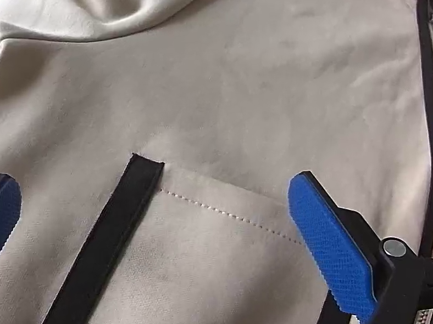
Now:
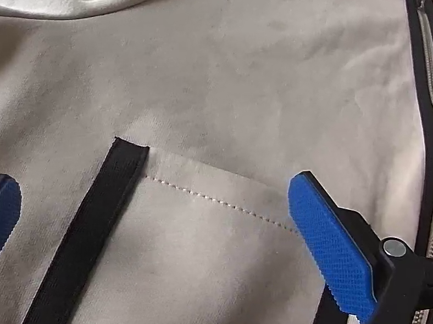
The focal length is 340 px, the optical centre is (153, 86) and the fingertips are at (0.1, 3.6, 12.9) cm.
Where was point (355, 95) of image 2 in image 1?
[363, 111]
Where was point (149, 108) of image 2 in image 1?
[165, 125]
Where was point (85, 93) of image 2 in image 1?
[105, 111]
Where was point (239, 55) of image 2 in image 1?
[251, 73]
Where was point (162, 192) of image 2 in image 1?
[176, 204]
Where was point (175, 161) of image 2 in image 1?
[187, 176]
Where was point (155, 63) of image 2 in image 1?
[171, 82]
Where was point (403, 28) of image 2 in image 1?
[413, 43]
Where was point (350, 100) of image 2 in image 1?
[358, 116]
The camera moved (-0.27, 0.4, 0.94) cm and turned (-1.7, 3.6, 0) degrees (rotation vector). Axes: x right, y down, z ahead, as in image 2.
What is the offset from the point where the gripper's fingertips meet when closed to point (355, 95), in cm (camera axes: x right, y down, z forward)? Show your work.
Same point in image 1: (363, 111)
Lens distortion: too large to triangulate
Depth ≈ 15.4 cm
Right of the camera ≈ 10.5 cm
Down from the camera ≈ 0.5 cm
From the fingertips = (right, down, depth) - fingertips = (10.5, 0.5, 15.4) - (0.1, 3.6, 12.9) = (10.4, -3.1, 2.5) cm
Between the fingers? no
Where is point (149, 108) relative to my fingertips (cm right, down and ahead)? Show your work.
Same point in image 1: (165, 125)
Lens distortion: small
Without the rotation = (165, 125) rotated by (1.7, -3.6, 0) degrees = (144, 115)
Disparity in y = 115 - 108 = 7 px, too small to triangulate
Depth ≈ 13.9 cm
Right of the camera = (x - centre x) × depth / focal length = (149 - 153) × 13.9 / 340 = -0.2 cm
Down from the camera = (y - centre y) × depth / focal length = (108 - 86) × 13.9 / 340 = 0.9 cm
From the fingertips = (right, down, depth) - fingertips = (-0.2, 0.9, 13.9) - (0.1, 3.6, 12.9) = (-0.3, -2.7, 1.0) cm
Between the fingers? no
